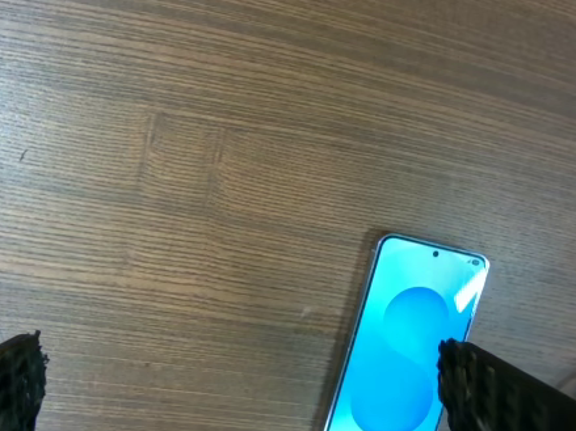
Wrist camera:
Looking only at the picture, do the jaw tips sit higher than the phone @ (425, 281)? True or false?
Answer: false
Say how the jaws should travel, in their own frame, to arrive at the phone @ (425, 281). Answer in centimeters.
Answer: right 10.3 centimeters, then down 7.3 centimeters, then forward 13.3 centimeters
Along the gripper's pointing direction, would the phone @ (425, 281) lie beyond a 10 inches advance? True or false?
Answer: false
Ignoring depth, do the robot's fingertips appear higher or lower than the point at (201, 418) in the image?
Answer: higher
